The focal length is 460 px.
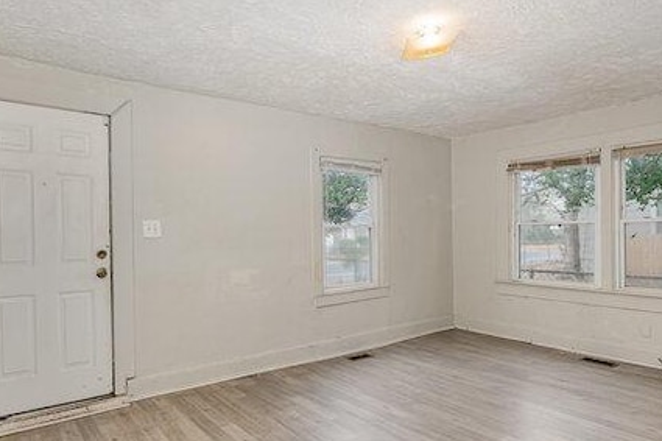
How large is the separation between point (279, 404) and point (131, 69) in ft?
8.57

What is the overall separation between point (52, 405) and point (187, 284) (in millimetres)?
1268

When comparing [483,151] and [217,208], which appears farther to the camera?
[483,151]

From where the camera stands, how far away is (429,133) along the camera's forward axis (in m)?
5.58

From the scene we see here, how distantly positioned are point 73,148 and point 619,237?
4766mm

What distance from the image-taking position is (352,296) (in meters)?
4.81

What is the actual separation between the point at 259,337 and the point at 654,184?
383 centimetres

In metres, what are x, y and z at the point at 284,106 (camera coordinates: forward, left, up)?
(4.28, 0.44, 1.02)

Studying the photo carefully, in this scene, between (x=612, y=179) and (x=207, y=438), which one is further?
(x=612, y=179)

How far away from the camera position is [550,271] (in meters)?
5.07

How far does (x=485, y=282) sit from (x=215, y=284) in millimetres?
3293

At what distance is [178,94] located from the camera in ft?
12.3

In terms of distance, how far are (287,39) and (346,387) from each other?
259 cm

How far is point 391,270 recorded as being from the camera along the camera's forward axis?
5.19 metres

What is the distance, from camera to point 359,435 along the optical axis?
9.04 ft

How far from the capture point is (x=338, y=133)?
15.7 ft

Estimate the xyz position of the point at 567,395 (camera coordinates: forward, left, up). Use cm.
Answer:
(347, -178, -132)

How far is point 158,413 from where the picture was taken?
10.0 feet

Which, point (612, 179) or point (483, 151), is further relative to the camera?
point (483, 151)

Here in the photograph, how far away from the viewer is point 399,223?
5306 millimetres

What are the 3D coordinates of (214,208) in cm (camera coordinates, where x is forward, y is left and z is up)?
(387, 100, 10)

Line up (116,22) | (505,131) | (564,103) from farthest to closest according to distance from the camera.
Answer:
(505,131) → (564,103) → (116,22)

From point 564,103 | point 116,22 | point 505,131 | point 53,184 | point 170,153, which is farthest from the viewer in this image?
point 505,131
